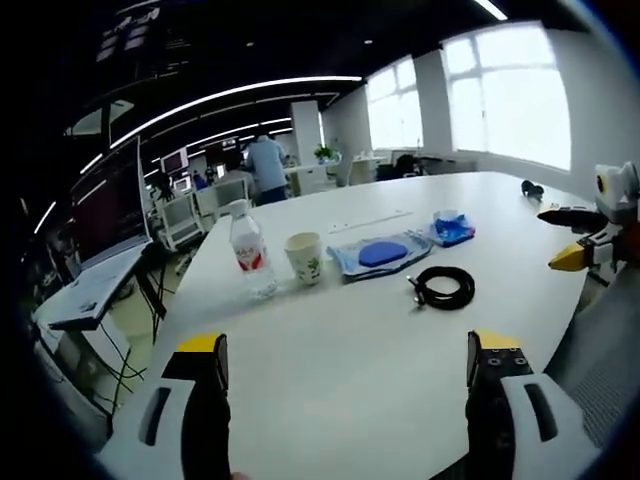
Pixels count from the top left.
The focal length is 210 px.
If the image were rotated by four quarter turns, would the small blue packet at [450, 229] sit on the left or right?

right

If this photo were rotated 90 degrees counterclockwise, would the paper cup end up below or above the small blue packet at [450, 229]?

below

